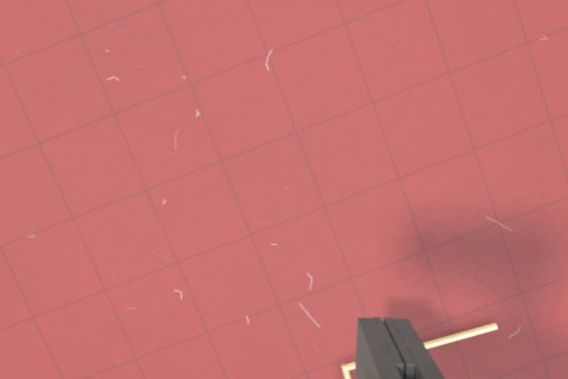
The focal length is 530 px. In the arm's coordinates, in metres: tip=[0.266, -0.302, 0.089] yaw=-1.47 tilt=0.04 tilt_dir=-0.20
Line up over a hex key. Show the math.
Hex key: pixel (428, 345)
Spot straight below the gripper: (349, 282)
Offset right in the picture ≈ 0.036 m
Offset up in the picture ≈ -0.028 m
Picture right, in the arm's axes = (cos(yaw), sin(yaw)) = (cos(-1.47), sin(-1.47)) = (0.101, -0.995)
Picture up, in the arm's axes = (-sin(yaw), cos(yaw)) = (0.995, 0.101)
Move = offset right × picture right + offset up × picture up = 0.036 × (0.101, -0.995) + (-0.028) × (0.995, 0.101) = (-0.024, -0.039) m
Goal = tip + move = (0.266, -0.302) + (-0.024, -0.039) = (0.242, -0.341) m
Distance to move = √((-0.024)² + (-0.039)²) = 0.046 m
Lined up before moving (within 0.02 m)? 0.046 ≥ 0.02, so no
